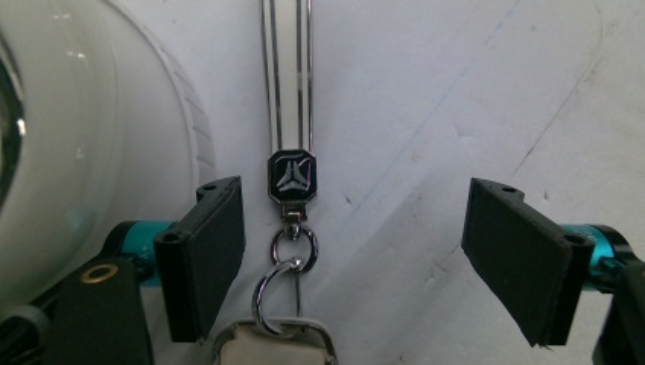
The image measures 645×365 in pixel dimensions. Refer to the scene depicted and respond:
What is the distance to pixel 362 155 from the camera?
11.8cm

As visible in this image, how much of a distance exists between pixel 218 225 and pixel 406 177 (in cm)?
6.9

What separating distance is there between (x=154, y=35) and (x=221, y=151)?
5.5 cm

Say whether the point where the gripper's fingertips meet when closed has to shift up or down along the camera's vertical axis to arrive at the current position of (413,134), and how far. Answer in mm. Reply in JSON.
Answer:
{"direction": "up", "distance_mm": 24}

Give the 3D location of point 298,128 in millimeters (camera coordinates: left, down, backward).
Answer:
(8, -19, -118)

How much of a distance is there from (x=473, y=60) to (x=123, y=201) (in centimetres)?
13.2

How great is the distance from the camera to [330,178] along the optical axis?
0.12m

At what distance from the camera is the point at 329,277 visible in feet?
0.36

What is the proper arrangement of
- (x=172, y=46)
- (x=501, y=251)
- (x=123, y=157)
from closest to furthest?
1. (x=501, y=251)
2. (x=123, y=157)
3. (x=172, y=46)

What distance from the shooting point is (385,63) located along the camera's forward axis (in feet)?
0.41

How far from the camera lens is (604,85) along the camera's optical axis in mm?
124

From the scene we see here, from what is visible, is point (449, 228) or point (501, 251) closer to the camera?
point (501, 251)

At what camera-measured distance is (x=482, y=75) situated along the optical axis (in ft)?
0.41

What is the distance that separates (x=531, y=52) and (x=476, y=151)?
0.05 metres

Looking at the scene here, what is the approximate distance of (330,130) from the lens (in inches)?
4.71

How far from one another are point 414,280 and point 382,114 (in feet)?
0.20

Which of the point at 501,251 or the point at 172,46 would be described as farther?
the point at 172,46

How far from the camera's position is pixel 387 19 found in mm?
127

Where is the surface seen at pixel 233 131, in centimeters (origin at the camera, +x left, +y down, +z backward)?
(3.2, -1.8, -11.9)

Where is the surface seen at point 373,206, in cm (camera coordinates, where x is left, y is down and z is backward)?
(-1.8, 0.9, -11.5)

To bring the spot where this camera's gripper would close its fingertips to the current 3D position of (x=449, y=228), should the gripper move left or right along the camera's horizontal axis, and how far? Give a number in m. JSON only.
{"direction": "right", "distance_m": 0.034}

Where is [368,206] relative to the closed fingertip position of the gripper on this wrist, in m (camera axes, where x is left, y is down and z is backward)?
(-0.006, 0.002, -0.003)

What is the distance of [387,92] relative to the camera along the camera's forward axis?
12.2cm

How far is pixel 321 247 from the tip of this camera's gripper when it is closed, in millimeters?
19

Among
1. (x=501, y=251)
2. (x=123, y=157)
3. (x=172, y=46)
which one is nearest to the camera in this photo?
(x=501, y=251)

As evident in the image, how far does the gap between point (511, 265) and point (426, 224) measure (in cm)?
4.4
